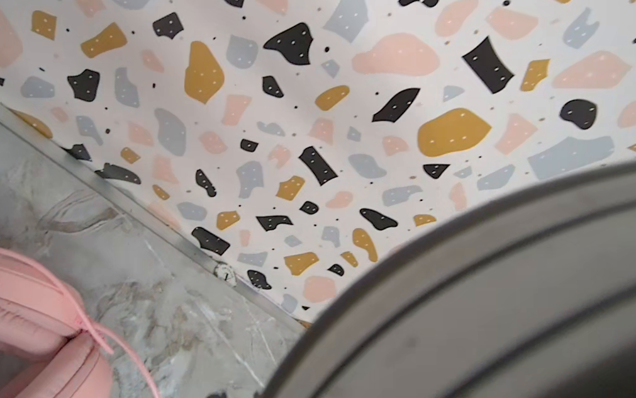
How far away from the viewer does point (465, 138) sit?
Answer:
45.5 centimeters or so.
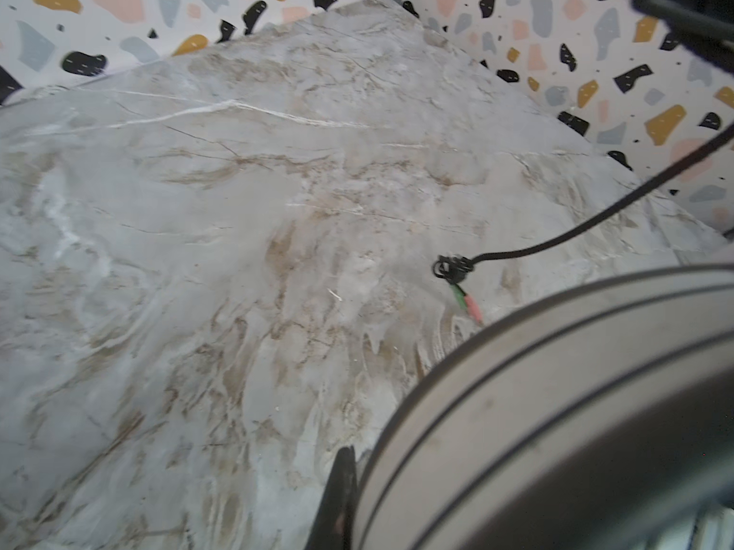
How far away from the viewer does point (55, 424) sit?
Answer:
23.5 centimeters or so.
